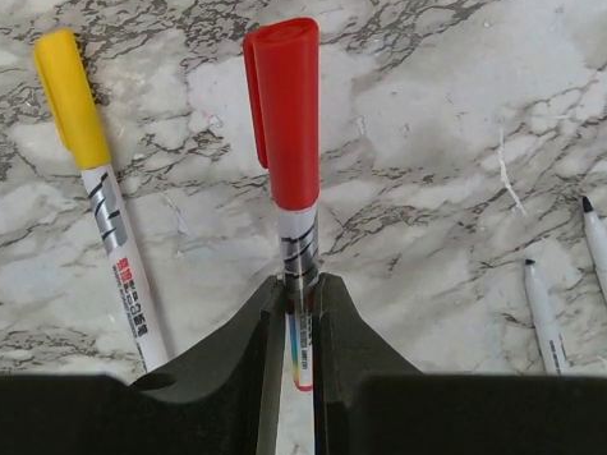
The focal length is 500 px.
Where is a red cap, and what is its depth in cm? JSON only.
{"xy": [283, 50], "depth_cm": 8.6}
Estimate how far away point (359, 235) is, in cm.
19.6
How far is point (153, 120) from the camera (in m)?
0.170
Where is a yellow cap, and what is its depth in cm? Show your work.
Position in the image: (58, 60)
Edge pixels: (49, 34), (90, 167)
Span in pixels = √((90 − 49)² + (167 − 34)²) = 139 px
Real span ≈ 4.1 cm
Depth = focal length × real span / span in pixels = 500 × 4.1 / 139 = 14.7 cm
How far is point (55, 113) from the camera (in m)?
0.157
